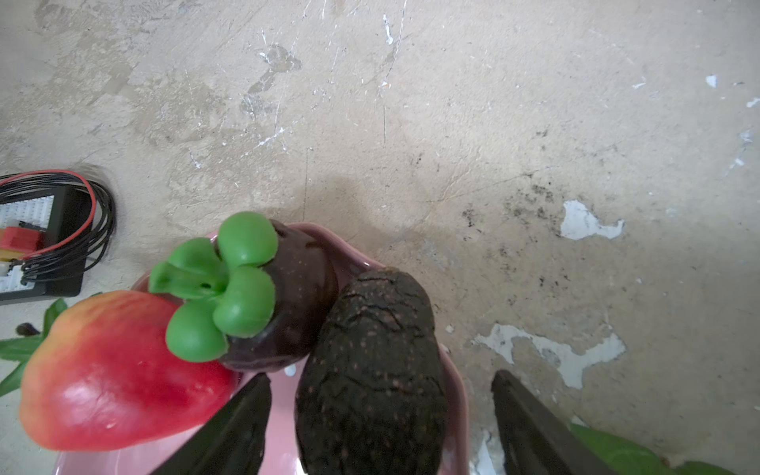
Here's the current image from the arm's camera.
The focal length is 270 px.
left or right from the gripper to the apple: left
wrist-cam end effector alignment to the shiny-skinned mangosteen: left 30 mm, up 28 mm
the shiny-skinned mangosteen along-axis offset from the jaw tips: 13 mm
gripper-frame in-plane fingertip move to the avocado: left 2 mm, up 19 mm
